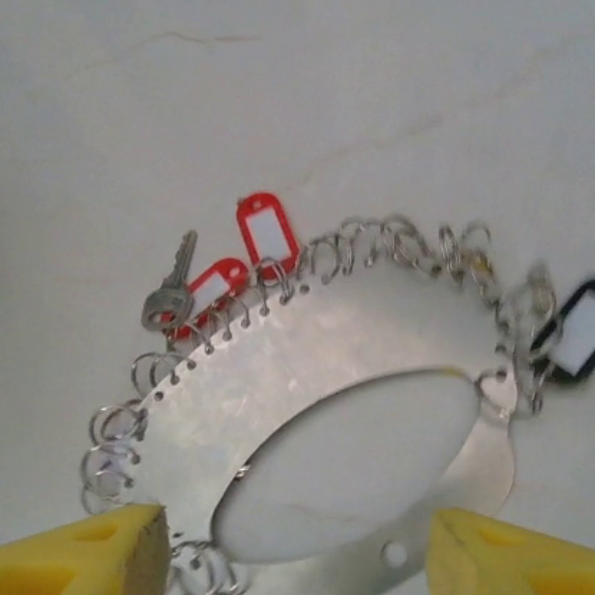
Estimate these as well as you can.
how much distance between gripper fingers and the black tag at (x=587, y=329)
6.3 inches

